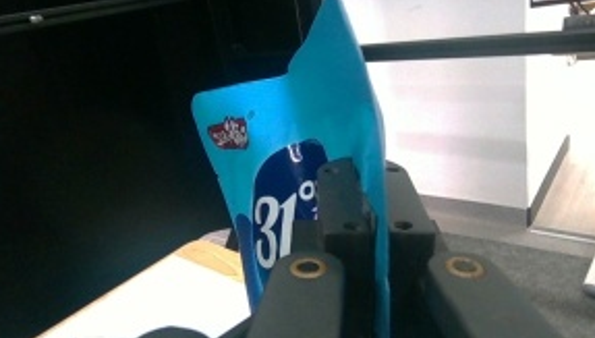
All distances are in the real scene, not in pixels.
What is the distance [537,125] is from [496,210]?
0.349 m

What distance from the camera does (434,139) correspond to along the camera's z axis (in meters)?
1.739

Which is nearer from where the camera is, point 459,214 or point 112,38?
point 112,38

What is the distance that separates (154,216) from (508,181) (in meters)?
1.267

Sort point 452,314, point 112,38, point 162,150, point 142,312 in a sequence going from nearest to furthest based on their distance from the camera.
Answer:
point 452,314
point 142,312
point 112,38
point 162,150

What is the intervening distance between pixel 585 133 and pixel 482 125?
101.9cm

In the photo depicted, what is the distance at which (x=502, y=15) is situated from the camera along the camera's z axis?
4.581 feet

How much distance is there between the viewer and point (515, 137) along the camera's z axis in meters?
1.539

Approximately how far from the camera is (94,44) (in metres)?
1.296

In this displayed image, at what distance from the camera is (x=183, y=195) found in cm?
159.2

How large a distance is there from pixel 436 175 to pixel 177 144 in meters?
1.010

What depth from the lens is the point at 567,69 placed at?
183.9 centimetres

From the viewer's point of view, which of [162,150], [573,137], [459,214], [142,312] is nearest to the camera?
[142,312]

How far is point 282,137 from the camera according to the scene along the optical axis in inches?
6.37

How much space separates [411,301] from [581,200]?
1963mm

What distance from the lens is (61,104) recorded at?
1265mm

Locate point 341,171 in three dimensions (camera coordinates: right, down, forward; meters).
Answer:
(0.011, 0.001, 0.112)

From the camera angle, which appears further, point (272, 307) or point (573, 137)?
point (573, 137)

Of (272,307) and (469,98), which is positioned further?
(469,98)

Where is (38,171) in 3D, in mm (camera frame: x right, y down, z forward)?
(-701, 6, 1251)

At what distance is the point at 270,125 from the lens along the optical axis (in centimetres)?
16.3

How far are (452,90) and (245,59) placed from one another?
745 millimetres

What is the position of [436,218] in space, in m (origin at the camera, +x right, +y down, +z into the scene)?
(0.563, 0.201, 1.789)
